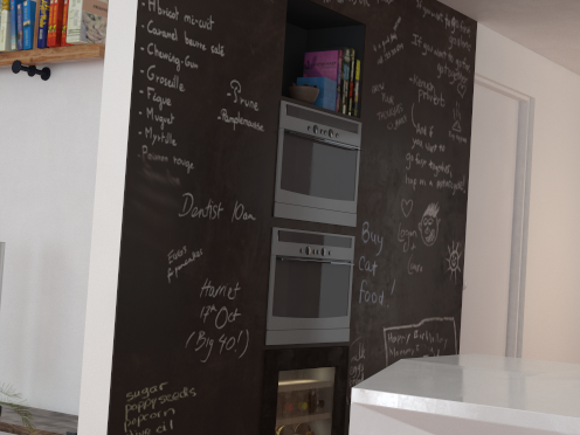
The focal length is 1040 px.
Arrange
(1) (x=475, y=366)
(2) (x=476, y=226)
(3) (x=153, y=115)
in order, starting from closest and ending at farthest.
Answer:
(1) (x=475, y=366), (3) (x=153, y=115), (2) (x=476, y=226)

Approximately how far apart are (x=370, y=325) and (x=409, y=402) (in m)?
2.39

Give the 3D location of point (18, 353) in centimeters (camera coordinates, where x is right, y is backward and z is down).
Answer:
(-116, -454, 59)

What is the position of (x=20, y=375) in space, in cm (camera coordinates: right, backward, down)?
(-115, -451, 68)

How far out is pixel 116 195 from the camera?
348 centimetres

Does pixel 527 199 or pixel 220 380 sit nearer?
pixel 220 380

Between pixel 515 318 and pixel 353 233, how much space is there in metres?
1.92

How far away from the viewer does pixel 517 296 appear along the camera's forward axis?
6073 millimetres

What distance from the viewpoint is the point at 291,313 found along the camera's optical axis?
419 cm

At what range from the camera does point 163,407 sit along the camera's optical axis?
3620 millimetres

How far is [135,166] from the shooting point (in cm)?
349

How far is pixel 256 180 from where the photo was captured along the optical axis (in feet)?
13.1

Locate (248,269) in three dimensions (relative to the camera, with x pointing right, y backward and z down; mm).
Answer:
(-157, -3976, 199)

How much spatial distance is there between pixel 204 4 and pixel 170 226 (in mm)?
810

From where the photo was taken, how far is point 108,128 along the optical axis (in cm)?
353

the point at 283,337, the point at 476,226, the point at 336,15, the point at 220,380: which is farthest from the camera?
the point at 476,226

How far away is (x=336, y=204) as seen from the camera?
443cm

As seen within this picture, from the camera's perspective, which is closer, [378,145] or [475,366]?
[475,366]

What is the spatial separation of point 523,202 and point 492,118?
0.58 metres

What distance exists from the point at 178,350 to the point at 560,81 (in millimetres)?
3712

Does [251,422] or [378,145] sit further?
[378,145]

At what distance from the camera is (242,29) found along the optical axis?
3917 mm

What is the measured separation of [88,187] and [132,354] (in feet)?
3.54
